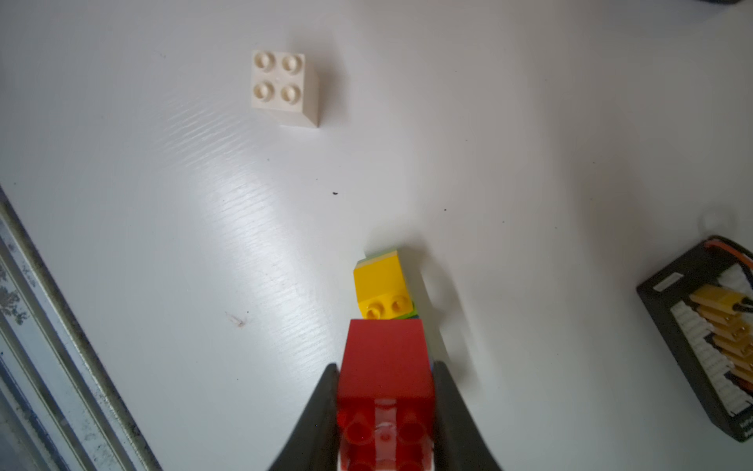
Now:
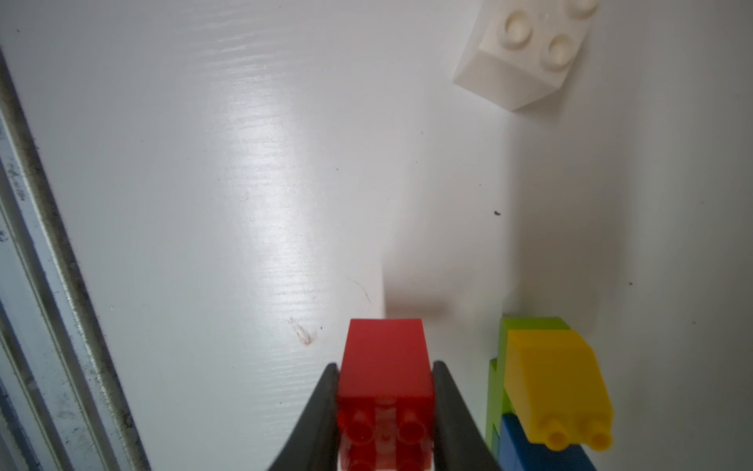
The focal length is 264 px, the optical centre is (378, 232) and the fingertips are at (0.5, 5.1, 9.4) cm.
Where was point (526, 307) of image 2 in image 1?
[376, 245]
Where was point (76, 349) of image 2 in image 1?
[87, 382]
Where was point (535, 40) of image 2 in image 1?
[276, 94]
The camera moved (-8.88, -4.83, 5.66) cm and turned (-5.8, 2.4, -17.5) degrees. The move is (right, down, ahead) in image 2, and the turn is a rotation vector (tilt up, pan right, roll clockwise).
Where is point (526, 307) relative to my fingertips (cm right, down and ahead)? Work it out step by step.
In image 1: (376, 245)
Lens distortion: small
Without the rotation = (376, 245) rotated by (5.8, -2.4, 17.5) degrees = (365, 216)
Parallax in x = 365 - 526 = -161 px
Pixels from centre = 365 - 378 = -13 px
Depth = (focal length * move right - pixels from centre * move ahead) / parallax = (264 * (-8.88) - (-13) * 5.66) / (-161) = (-2344.32 - (-73.58)) / (-161) = -2270.74 / (-161) = 14.1 cm
Right of the camera ≈ 7.9 cm
Down from the camera ≈ 3.7 cm
Offset = (right, down, depth) - fingertips = (7.9, 3.7, 14.1) - (0.5, 5.1, 9.4) = (7.4, -1.4, 4.7) cm
Would the fingertips close on that exact spot? no
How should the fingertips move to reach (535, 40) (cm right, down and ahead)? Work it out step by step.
In image 1: (276, 94)
Lens distortion: small
Without the rotation = (276, 94) rotated by (5.8, -2.4, 17.5) degrees = (311, 27)
Parallax in x = 311 - 535 = -224 px
Pixels from centre = 311 - 378 = -67 px
Depth = (focal length * move right - pixels from centre * move ahead) / parallax = (264 * (-8.88) - (-67) * 5.66) / (-224) = (-2344.32 - (-379.22)) / (-224) = -1965.1 / (-224) = 8.8 cm
Right of the camera ≈ 5.2 cm
Down from the camera ≈ -5.9 cm
Offset = (right, down, depth) - fingertips = (5.2, -5.9, 8.8) - (0.5, 5.1, 9.4) = (4.7, -11.0, -0.6) cm
Would the fingertips close on that exact spot? no
